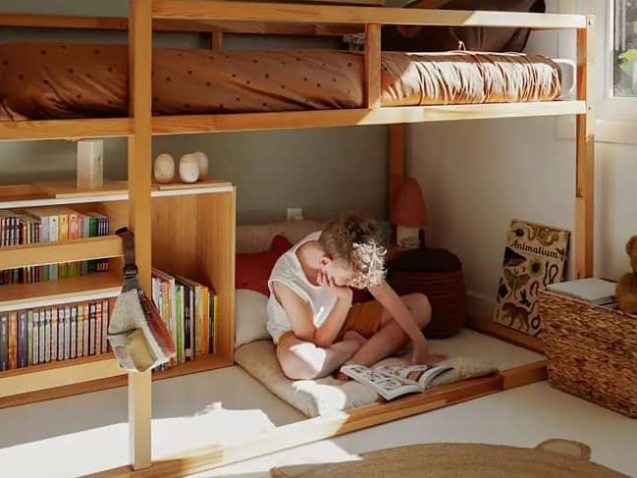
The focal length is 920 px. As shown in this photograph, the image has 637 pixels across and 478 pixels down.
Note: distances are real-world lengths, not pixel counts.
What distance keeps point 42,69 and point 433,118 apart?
121 centimetres

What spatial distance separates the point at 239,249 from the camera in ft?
11.9

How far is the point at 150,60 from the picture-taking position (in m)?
2.21

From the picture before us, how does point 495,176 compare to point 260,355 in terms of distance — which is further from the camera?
point 495,176

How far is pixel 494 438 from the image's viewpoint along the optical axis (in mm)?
2643

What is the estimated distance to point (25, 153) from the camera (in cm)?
317

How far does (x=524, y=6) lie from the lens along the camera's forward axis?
3.28 m

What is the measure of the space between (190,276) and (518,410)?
50.8 inches

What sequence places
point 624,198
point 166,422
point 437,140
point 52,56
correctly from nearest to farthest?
point 52,56 → point 166,422 → point 624,198 → point 437,140

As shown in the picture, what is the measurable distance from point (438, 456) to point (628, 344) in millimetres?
741

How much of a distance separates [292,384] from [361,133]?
145cm

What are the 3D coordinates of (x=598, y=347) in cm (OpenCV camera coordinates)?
(88, 34, 290)

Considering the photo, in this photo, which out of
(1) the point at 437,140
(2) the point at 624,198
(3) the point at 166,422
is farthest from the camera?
(1) the point at 437,140

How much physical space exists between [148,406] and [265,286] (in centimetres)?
112

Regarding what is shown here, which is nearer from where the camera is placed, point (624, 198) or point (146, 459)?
point (146, 459)

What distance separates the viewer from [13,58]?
2.13m

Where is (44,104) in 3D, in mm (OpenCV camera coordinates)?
(-637, -313, 2125)

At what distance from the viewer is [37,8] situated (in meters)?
3.13

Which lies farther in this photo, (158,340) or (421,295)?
(421,295)

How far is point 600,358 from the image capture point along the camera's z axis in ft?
9.52

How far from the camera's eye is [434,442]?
8.53 ft

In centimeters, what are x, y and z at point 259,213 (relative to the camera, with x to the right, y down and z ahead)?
(-24, -11, 378)

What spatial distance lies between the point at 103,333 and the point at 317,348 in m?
0.70
